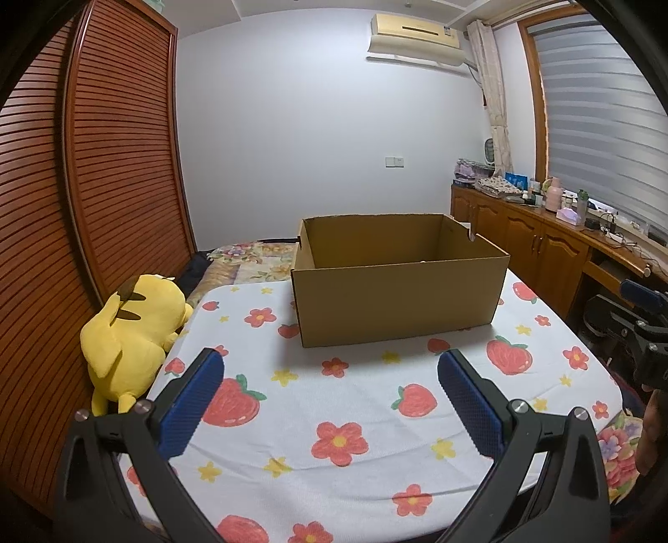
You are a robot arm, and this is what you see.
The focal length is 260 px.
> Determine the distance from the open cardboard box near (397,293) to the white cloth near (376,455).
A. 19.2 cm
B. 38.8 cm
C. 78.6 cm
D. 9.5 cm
A.
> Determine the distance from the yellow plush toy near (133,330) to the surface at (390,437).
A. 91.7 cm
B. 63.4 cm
B.
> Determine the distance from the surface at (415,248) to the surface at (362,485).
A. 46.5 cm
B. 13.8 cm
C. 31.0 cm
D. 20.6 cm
A.
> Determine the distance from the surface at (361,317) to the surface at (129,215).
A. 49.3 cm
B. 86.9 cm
B.
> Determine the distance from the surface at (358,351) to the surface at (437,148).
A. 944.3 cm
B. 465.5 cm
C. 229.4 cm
C.
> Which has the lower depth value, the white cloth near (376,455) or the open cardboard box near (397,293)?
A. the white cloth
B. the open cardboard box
A.
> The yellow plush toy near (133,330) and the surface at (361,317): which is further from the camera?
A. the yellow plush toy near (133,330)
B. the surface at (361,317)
A.
